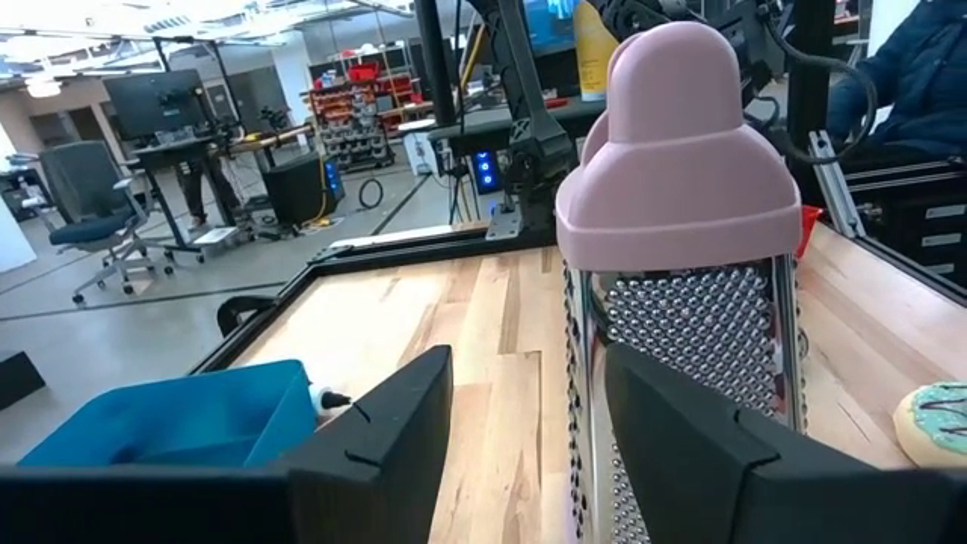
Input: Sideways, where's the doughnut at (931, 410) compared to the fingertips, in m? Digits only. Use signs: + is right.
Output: +0.25
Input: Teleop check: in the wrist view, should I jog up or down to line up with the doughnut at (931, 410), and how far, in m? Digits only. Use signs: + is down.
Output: +0.11
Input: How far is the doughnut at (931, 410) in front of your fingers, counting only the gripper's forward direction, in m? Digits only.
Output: 0.14
